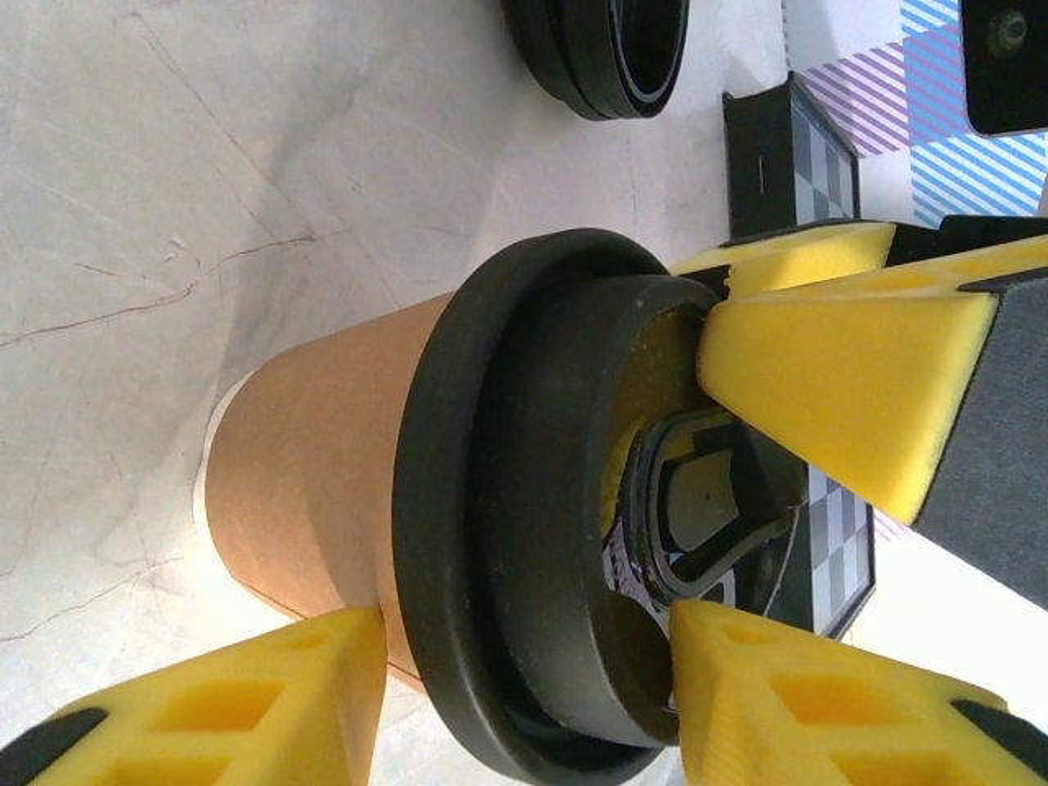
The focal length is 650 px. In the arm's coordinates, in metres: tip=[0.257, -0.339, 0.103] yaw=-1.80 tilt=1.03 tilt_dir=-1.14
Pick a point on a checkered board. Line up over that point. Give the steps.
Checkered board: pixel (824, 176)
Spot straight below the gripper: (285, 590)
Gap right in the picture ≈ 0.387 m
Gap up in the picture ≈ 0.218 m
Picture right, in the arm's axes = (cos(yaw), sin(yaw)) = (cos(-1.80), sin(-1.80)) = (-0.227, -0.974)
Picture up, in the arm's axes = (-sin(yaw), cos(yaw)) = (0.974, -0.227)
Move = gap right * picture right + gap up * picture up = 0.387 * (-0.227, -0.974) + 0.218 * (0.974, -0.227) = (0.124, -0.426) m
Target = tip + move = (0.257, -0.339) + (0.124, -0.426) = (0.381, -0.765) m
Length of the move = sqrt(0.124^2 + (-0.426)^2) = 0.444 m
Lined up to begin with (within 0.02 m)? 0.444 >= 0.02, so no
